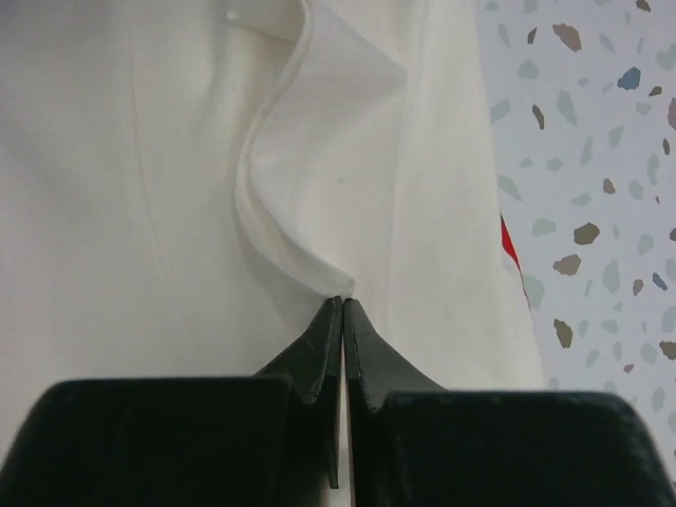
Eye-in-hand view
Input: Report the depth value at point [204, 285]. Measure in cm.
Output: I'd estimate 17.7 centimeters.
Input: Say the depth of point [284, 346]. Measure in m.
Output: 0.178 meters, roughly.
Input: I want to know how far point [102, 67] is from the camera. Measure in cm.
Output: Close to 16.4 centimeters.
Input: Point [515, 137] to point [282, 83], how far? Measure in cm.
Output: approx 13.5 centimeters
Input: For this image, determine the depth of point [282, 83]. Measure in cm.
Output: Maybe 16.6 centimeters.
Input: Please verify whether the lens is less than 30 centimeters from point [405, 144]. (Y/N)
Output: Y
